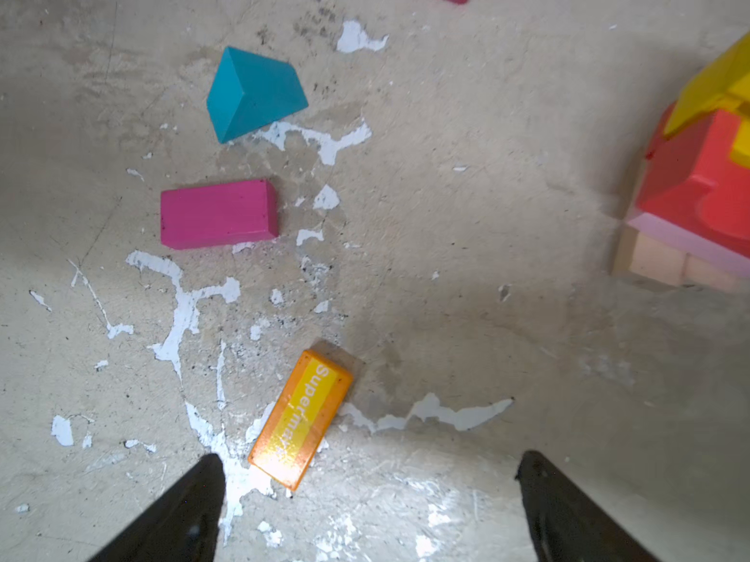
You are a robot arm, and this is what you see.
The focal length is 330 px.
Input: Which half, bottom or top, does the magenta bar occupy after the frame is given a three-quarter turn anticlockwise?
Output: top
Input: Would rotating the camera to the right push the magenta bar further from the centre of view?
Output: yes
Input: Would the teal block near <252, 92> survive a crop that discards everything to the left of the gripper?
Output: no
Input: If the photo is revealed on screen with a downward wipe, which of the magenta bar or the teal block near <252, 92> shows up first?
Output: the teal block
